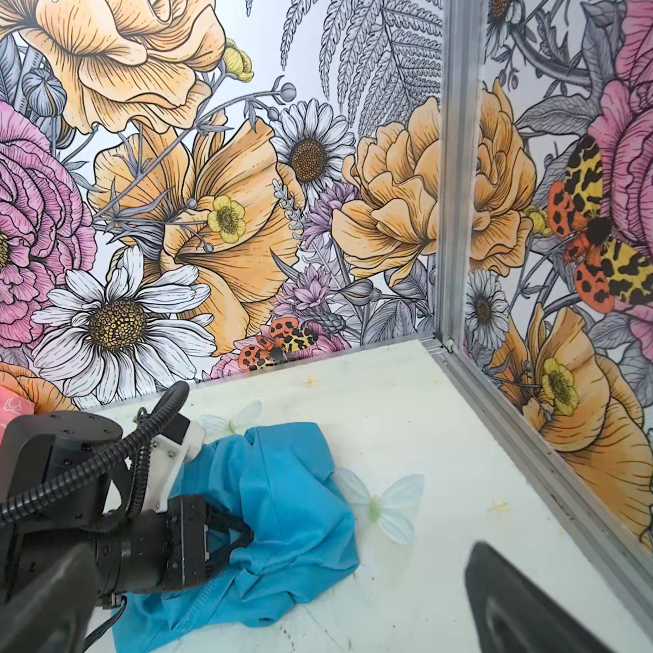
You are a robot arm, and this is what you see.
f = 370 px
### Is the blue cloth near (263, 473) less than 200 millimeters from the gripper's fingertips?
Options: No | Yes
No

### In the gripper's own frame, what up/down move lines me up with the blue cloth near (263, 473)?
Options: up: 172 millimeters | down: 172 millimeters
down: 172 millimeters

